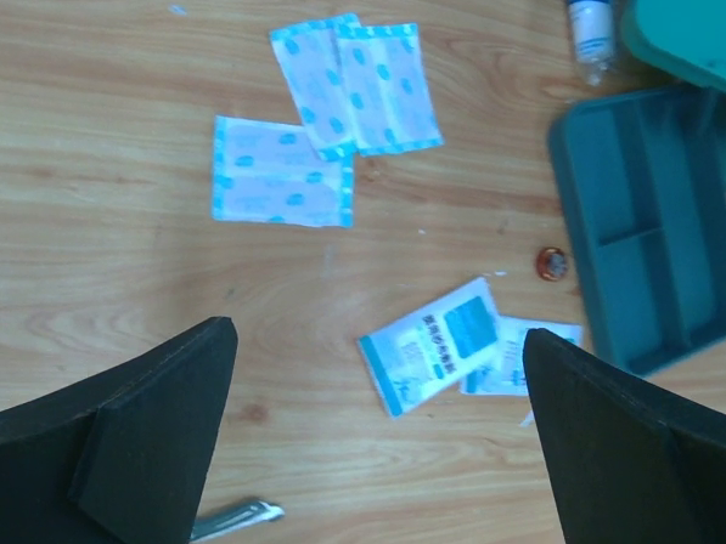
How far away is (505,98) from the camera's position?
388 mm

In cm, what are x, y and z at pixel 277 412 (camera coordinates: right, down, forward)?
(-5.3, 8.8, 32.9)

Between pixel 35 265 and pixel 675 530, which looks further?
pixel 35 265

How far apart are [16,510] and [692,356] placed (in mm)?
512

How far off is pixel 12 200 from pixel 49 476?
26.8cm

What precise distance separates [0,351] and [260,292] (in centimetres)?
14.0

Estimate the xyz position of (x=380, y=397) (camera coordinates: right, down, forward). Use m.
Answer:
(0.012, 0.084, 0.352)

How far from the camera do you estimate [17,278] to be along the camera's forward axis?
0.933 feet

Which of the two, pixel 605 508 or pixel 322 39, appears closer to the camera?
pixel 605 508

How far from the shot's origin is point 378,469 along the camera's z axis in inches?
13.82

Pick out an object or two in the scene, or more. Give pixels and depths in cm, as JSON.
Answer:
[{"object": "small bottle", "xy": [590, 16], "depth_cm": 39.1}, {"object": "small round tin", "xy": [551, 262], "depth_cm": 39.2}]

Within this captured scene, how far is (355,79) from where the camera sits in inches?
13.60

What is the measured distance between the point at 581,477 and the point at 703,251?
43.7 centimetres

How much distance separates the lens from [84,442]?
77 millimetres

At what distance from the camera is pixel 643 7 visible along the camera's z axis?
33.2cm

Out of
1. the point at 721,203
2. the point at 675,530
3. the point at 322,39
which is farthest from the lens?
the point at 721,203

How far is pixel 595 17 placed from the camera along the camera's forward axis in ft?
1.278

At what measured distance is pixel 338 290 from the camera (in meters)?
0.344
